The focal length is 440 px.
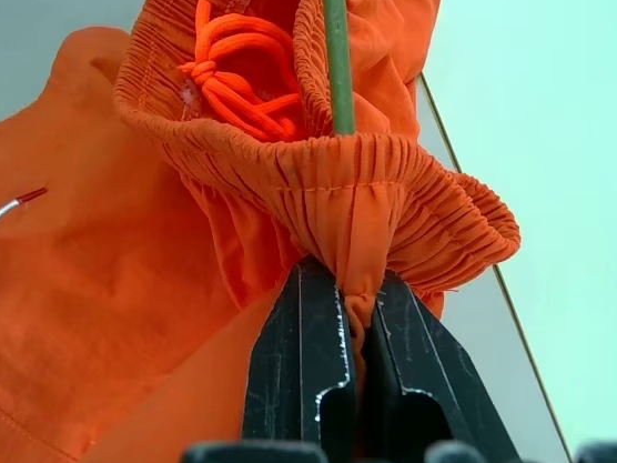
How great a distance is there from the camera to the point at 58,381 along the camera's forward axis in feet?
0.472

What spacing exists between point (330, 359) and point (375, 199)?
0.028 m

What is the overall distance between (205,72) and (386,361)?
0.376 feet

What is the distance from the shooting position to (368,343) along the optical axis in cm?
6.9

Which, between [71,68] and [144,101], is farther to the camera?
[71,68]

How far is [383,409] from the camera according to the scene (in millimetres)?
60

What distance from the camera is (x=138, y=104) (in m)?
0.140

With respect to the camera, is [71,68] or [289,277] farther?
[71,68]

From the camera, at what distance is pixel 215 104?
0.142 meters

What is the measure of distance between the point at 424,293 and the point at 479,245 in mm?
20

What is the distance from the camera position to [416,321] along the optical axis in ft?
0.219

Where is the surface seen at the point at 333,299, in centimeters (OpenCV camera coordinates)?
(0.4, 1.1, 7.0)

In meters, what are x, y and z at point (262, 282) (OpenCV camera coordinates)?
(-0.013, 0.014, 0.119)

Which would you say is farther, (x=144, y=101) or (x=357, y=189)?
(x=144, y=101)

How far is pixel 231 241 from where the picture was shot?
12.2 centimetres

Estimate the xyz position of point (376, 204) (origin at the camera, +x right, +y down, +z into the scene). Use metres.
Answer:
(0.012, -0.004, 0.074)

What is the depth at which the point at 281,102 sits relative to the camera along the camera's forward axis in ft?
0.480

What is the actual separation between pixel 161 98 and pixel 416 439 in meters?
0.129

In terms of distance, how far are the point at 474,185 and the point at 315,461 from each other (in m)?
0.075

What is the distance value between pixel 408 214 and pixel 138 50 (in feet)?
0.385

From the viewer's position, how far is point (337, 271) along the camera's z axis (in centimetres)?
7.5

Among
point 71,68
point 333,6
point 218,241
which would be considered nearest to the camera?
point 333,6

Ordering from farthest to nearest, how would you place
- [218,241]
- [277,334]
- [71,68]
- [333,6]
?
[71,68], [218,241], [333,6], [277,334]
